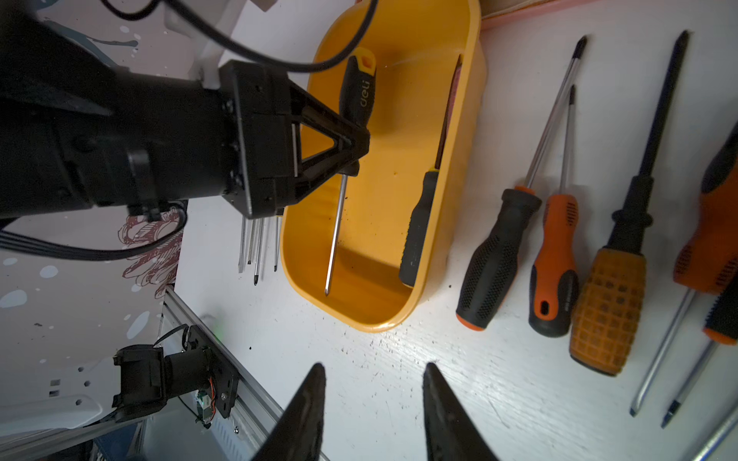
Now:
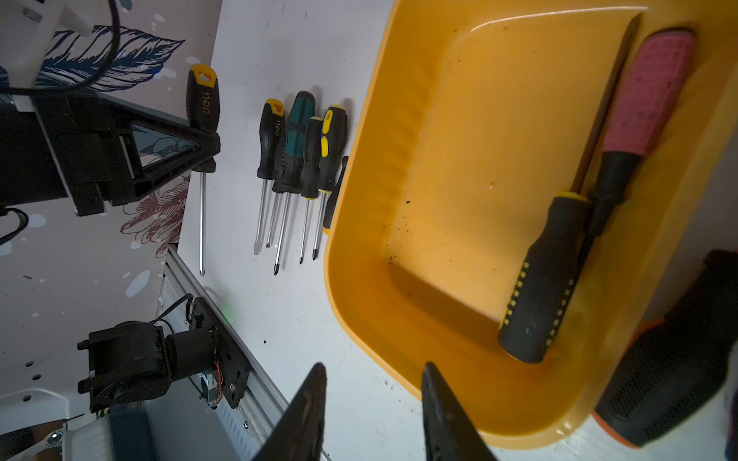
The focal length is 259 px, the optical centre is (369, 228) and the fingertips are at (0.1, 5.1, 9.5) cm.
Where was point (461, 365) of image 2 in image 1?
[384, 306]
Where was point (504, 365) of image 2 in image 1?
[404, 298]
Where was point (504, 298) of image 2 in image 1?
[402, 248]
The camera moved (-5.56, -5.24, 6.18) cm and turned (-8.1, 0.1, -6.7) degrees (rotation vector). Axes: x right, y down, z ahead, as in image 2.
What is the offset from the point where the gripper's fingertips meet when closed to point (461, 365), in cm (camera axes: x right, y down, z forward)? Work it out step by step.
In image 1: (384, 306)
Lens distortion: small
With the camera's turn undone = (384, 306) rotated by (8.1, -0.1, 6.7) degrees = (376, 269)
Parallax in y = 269 - 365 = -96 px
Pixels from centre = 269 - 228 = 41 px
Depth = (focal length × move down - pixels from centre × move ahead) / parallax = (259 × (-5.24) - 41 × 6.18) / (-96) = (-1357.16 - 253.38) / (-96) = -1610.54 / (-96) = 16.8 cm
Right of the camera ≈ 6.0 cm
Down from the camera ≈ 8.3 cm
Offset = (right, down, depth) - fingertips = (6.0, 8.3, 16.8) - (0.1, 5.1, 9.5) = (5.9, 3.2, 7.3) cm
Would the fingertips close on that exact spot? no
